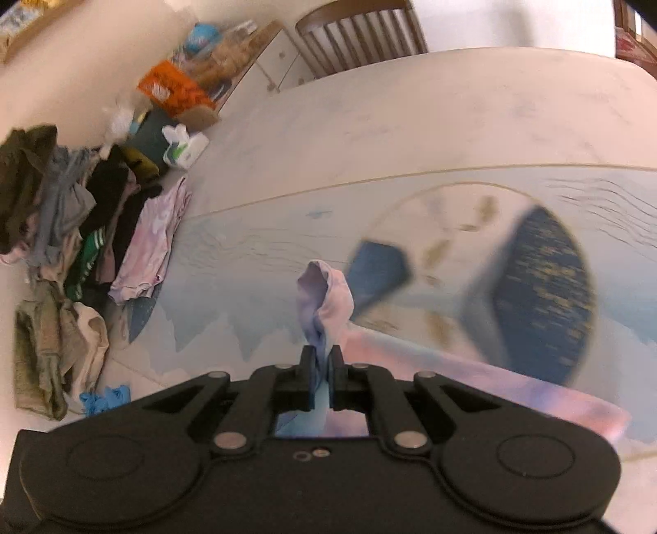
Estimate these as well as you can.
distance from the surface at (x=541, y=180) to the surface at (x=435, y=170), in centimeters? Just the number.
12.0
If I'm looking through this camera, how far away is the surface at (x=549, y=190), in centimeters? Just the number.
23.2
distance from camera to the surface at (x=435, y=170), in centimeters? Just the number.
30.4
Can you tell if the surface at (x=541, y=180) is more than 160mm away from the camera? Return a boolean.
True
